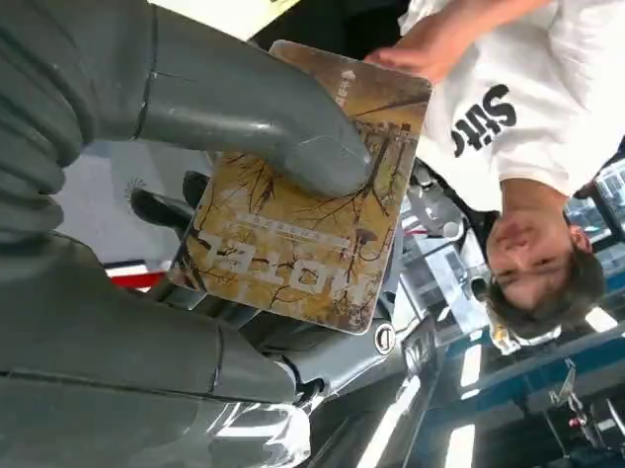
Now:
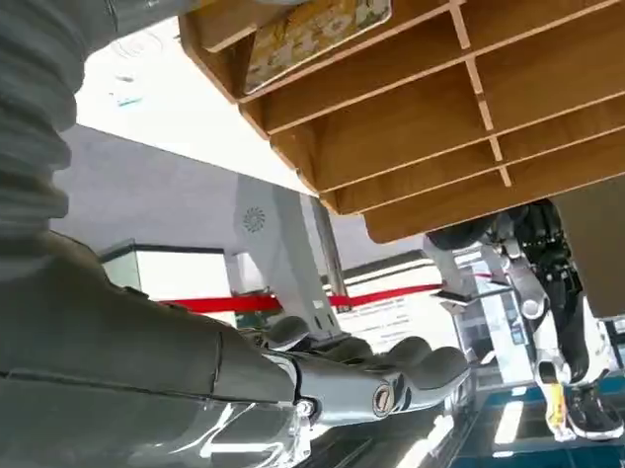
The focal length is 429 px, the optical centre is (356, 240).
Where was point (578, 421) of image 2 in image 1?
[519, 331]
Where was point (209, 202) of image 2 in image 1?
[106, 206]
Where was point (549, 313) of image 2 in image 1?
[470, 231]
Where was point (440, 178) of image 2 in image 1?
out of view
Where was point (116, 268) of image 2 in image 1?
hidden
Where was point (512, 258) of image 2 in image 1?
[424, 186]
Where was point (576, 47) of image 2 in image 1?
out of view
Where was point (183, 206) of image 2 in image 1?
[75, 215]
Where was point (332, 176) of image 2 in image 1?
out of view
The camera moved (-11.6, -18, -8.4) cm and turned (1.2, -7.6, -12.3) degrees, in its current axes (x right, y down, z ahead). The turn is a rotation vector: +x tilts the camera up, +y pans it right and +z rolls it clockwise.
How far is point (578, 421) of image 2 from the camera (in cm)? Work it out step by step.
Match in image 1: (519, 331)
Lens distortion: small
Corrected for the turn = (519, 331) rotated by (-1.2, 7.6, 12.3) degrees = (562, 387)
Shift in y = 387 - 421 = -34 px
Pixels from centre = 387 - 240 = 147 px
Depth = (focal length × move down - pixels from centre × move ahead) / shift = (429 × (-18) - 147 × (-8.4)) / (-34) = (-7722 - (-1234.8)) / (-34) = -6487.2 / (-34) = 190.8 cm
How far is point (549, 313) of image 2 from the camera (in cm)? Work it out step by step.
Match in image 1: (470, 231)
Lens distortion: small
Corrected for the turn = (470, 231) rotated by (-1.2, 7.6, 12.3) degrees = (531, 272)
Shift in y = 272 - 313 = -41 px
Pixels from centre = 272 - 240 = 32 px
Depth = (focal length × move down - pixels from centre × move ahead) / shift = (429 × (-18) - 32 × (-8.4)) / (-41) = (-7722 - (-268.8)) / (-41) = -7453.2 / (-41) = 181.8 cm
